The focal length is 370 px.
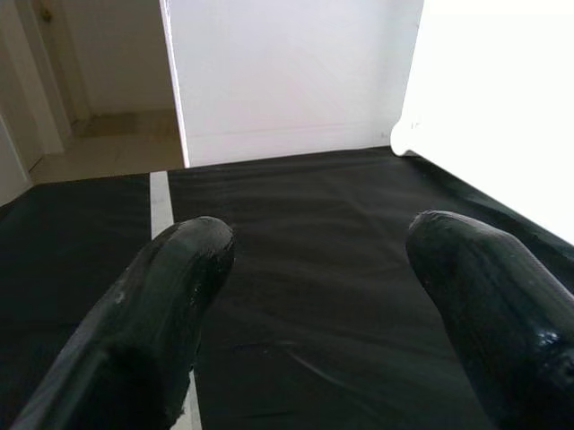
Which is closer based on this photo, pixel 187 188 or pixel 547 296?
pixel 547 296

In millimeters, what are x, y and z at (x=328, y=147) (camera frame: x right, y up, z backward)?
(62, 109, -584)

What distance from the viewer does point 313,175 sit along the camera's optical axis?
19.75 inches

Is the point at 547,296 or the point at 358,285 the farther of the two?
the point at 358,285

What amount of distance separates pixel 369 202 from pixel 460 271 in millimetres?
376

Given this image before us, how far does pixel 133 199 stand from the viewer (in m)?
0.449

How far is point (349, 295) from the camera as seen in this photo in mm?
312

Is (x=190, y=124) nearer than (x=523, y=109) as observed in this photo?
No

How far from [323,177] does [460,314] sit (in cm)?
42.7

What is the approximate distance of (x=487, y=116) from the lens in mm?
419

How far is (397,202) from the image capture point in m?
0.442

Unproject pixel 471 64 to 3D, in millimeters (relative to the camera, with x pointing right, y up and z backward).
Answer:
(220, 183, -437)

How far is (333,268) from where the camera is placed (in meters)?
0.341

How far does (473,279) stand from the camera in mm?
70

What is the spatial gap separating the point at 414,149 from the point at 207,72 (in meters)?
0.323

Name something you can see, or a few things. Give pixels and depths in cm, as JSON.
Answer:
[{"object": "white wall", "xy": [288, 72], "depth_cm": 51.7}]

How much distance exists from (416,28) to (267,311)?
487mm

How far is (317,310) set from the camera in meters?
0.300
